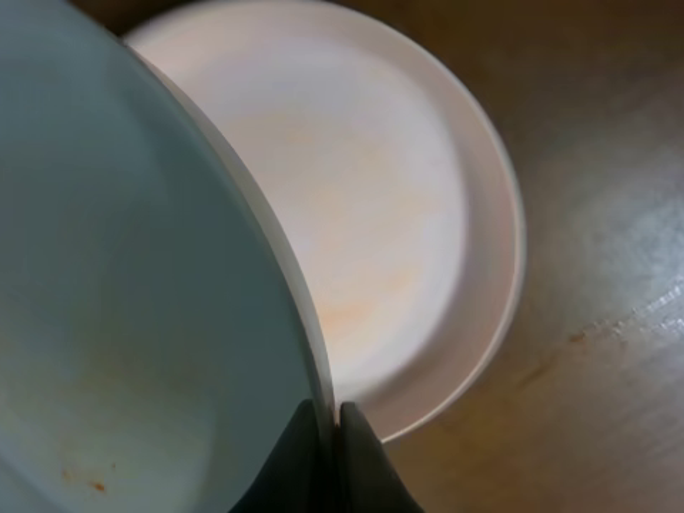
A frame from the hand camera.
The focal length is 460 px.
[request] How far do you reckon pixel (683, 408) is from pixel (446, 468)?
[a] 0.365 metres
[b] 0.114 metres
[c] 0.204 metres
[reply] b
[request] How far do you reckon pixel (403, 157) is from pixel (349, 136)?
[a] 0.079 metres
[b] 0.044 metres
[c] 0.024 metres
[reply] c
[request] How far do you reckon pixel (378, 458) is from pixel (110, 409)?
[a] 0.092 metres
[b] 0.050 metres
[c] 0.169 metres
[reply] a
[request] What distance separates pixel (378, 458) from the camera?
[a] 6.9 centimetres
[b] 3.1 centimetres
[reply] a
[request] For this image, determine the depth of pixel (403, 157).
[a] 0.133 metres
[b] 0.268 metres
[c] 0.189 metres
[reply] c
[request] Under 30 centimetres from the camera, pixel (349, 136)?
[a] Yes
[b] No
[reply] a
